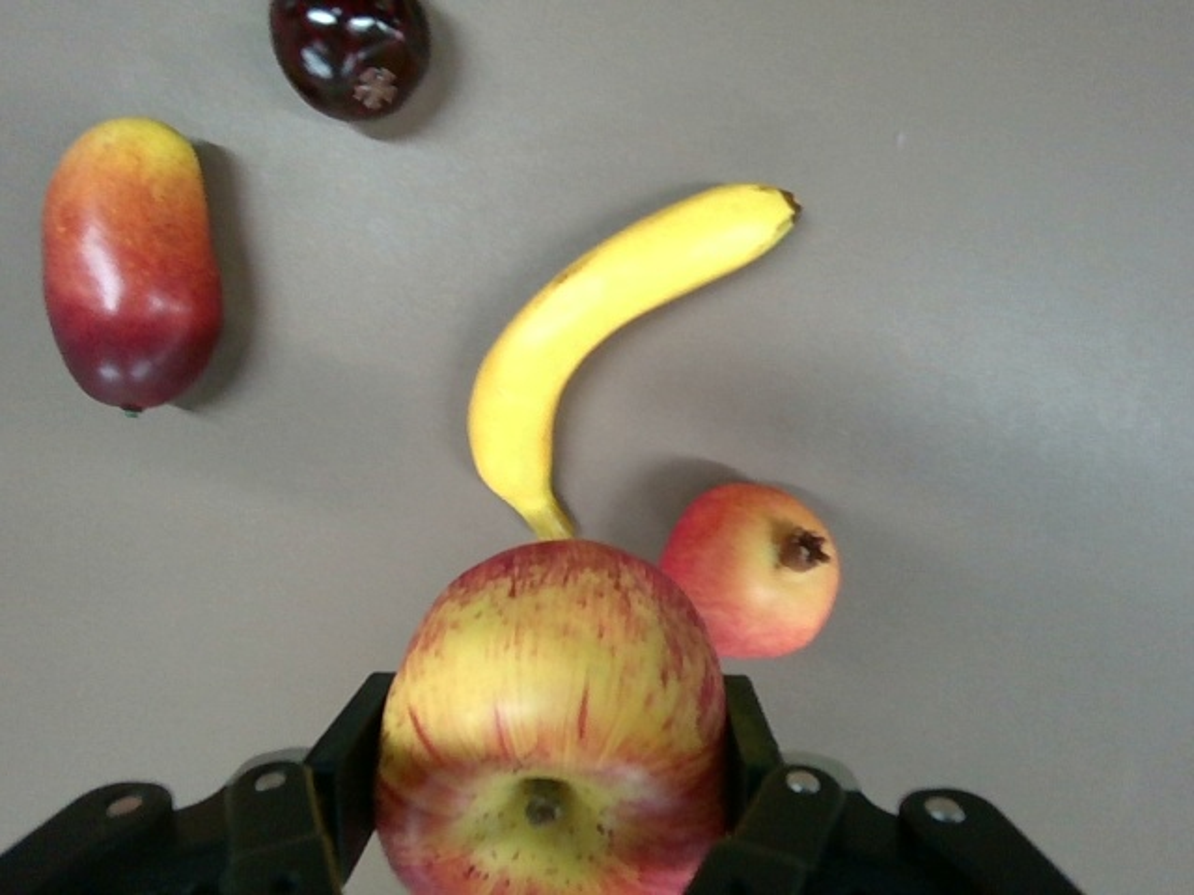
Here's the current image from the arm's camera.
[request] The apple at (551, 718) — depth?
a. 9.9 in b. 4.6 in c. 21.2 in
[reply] b
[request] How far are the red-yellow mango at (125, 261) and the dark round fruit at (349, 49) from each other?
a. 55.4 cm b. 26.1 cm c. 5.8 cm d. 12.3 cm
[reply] d
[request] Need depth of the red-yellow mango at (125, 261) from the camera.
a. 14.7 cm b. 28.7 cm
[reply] b
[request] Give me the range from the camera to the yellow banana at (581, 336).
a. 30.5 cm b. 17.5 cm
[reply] a
